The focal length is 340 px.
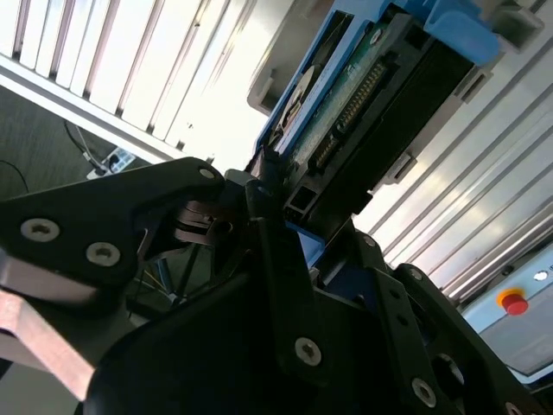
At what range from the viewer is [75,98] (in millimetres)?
397

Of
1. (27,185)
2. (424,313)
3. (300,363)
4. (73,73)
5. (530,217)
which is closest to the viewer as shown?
(300,363)

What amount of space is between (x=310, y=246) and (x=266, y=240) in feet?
0.123

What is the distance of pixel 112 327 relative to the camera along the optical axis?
68mm

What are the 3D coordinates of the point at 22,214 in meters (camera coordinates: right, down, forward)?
(-0.051, 0.002, 0.069)

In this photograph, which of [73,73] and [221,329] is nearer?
[221,329]

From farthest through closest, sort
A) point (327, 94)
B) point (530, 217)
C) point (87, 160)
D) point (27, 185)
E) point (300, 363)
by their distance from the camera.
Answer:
1. point (27, 185)
2. point (87, 160)
3. point (530, 217)
4. point (327, 94)
5. point (300, 363)

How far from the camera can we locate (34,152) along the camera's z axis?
4.497ft

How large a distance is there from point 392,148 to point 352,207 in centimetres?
2.4

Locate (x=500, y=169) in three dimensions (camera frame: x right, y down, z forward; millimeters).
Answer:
(279, -43, 419)

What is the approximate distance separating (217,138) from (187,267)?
108.1 centimetres

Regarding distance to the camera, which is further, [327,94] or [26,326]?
[327,94]

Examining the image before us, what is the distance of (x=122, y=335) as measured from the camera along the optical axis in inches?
2.65

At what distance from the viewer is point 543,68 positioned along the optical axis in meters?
0.358

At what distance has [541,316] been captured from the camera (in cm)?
49.6

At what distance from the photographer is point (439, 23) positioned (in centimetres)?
8.8

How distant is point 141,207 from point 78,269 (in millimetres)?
26

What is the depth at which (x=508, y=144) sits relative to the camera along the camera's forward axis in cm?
40.3

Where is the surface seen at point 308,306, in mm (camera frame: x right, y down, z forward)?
(7, 23, 78)

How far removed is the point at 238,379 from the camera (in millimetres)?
63

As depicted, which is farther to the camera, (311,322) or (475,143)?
(475,143)

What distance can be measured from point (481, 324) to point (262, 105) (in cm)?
45.1

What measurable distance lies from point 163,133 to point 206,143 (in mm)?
52
